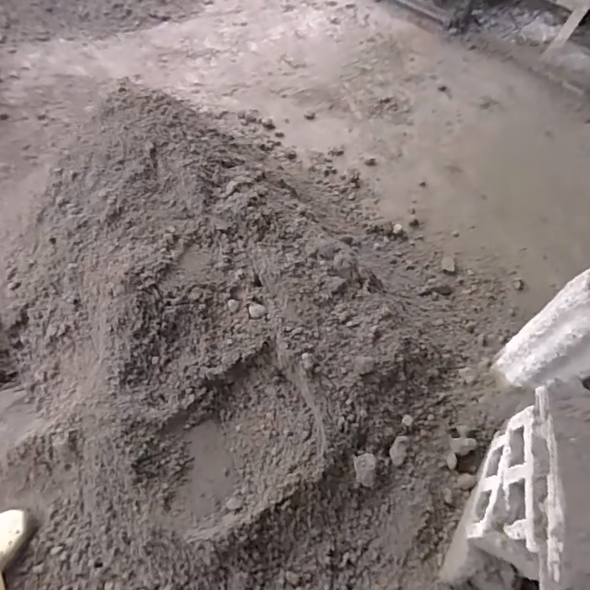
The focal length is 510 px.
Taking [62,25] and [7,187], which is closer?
[7,187]

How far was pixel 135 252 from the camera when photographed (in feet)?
4.192

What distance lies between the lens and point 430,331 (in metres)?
1.517

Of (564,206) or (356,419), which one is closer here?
(356,419)

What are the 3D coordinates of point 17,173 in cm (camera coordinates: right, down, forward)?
(-100.7, -44.0, 181.1)

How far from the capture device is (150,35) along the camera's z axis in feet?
7.863

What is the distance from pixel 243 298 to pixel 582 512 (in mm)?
838

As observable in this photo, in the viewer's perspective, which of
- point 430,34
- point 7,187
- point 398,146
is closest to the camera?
point 7,187

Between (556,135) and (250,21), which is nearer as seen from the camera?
(556,135)

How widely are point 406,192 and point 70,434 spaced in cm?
141.3

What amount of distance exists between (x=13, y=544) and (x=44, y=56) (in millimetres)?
1904

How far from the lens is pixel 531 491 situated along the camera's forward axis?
0.994m

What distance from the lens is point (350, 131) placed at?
211.7 cm

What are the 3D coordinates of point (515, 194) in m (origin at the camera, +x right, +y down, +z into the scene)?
(0.826, -0.381, 1.946)

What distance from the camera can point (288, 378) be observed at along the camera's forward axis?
4.332 feet

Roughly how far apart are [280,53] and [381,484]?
6.573 ft

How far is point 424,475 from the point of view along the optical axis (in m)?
1.322

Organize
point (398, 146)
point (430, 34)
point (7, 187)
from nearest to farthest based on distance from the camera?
point (7, 187) → point (398, 146) → point (430, 34)

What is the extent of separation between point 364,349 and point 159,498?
0.611 metres

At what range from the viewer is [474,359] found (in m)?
1.519

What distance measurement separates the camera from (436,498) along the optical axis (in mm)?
1308

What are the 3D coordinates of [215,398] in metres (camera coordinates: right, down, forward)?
(-0.205, 0.263, 1.308)

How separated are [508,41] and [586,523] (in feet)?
7.767
